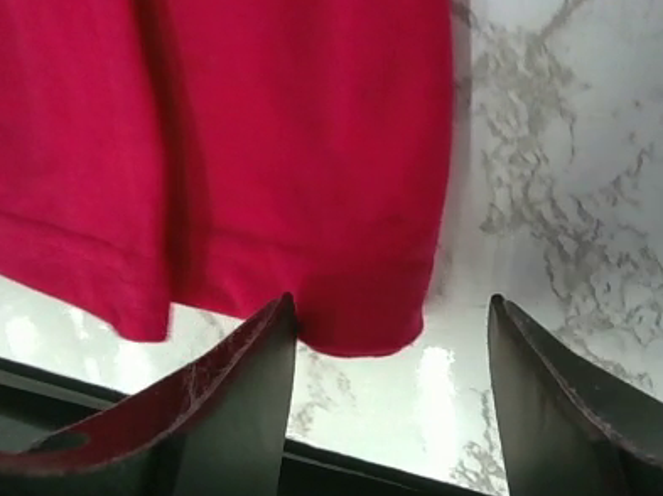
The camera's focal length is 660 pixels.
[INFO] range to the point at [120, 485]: 5.9 centimeters
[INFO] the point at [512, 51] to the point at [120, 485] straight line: 10.4 centimeters
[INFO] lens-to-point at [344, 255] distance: 15.5 centimeters
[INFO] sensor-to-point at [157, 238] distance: 18.1 centimeters
